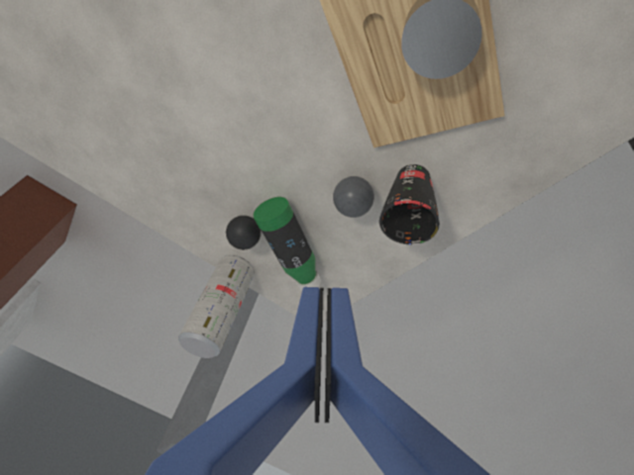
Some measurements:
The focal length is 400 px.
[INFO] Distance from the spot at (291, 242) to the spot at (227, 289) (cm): 12.0
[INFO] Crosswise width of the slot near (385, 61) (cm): 1.7
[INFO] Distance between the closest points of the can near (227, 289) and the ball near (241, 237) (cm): 5.0
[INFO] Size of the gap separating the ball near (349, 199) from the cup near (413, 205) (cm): 1.7
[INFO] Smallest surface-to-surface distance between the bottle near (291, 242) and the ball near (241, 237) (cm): 0.9
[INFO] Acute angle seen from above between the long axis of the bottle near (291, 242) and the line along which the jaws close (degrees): 70
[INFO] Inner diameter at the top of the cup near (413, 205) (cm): 4.8
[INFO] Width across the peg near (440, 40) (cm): 5.4
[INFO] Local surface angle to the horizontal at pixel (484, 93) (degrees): 0
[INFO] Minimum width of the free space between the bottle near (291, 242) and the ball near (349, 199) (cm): 5.5
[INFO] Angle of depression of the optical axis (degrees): 44
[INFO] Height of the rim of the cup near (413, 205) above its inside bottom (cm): 6.3
